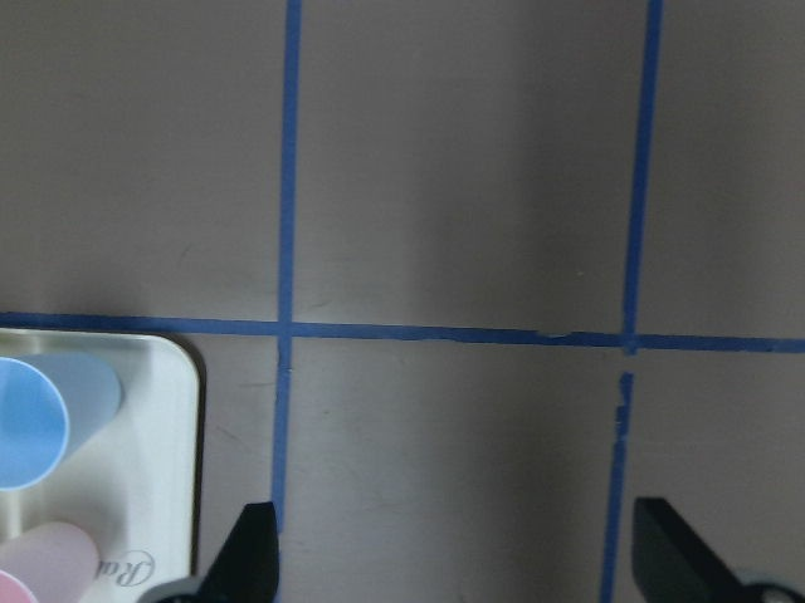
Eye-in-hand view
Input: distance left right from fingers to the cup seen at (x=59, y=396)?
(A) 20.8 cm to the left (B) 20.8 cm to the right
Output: (A) 20.8 cm to the left
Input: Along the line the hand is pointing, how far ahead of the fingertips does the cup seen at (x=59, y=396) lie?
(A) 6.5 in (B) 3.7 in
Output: (A) 6.5 in
